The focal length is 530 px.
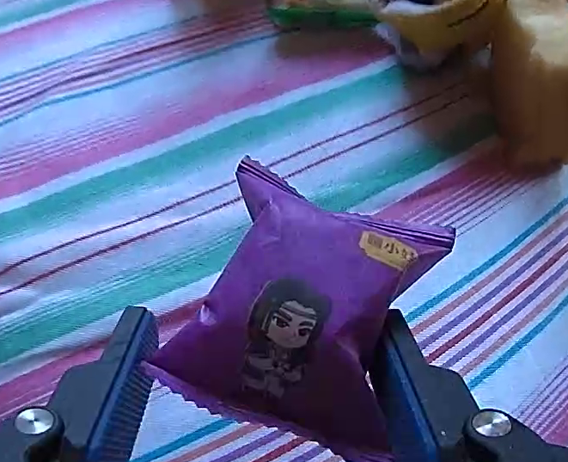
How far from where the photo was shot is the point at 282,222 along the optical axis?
0.352 feet

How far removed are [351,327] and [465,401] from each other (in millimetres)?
27

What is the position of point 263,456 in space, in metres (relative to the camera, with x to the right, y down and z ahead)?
(-0.005, 0.066, 0.144)

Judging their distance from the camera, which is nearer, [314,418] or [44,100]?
[314,418]

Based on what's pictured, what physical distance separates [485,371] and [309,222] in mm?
98

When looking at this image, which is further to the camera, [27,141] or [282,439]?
[27,141]

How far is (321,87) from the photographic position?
23.1 centimetres

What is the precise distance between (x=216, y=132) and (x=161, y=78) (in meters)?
0.042

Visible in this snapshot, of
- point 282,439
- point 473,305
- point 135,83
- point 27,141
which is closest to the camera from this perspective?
point 282,439

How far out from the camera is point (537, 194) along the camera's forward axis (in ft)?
0.676

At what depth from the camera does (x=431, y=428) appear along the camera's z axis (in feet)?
0.253

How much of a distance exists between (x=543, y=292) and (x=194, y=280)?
127 mm

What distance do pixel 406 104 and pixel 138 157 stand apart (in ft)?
0.393

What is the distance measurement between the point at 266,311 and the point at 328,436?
2.9 cm

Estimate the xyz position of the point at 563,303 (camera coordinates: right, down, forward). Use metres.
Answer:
(0.105, 0.029, 0.179)

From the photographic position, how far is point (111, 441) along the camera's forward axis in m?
0.080

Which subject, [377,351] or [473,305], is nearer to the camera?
[377,351]

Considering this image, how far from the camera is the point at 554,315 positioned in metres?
0.176

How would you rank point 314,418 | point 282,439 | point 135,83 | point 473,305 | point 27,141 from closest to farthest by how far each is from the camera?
1. point 314,418
2. point 282,439
3. point 473,305
4. point 27,141
5. point 135,83

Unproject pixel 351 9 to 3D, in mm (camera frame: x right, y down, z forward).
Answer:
(35, -111, 247)

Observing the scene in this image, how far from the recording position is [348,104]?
22.6 cm

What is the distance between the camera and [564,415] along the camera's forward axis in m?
0.156

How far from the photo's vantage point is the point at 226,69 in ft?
0.760
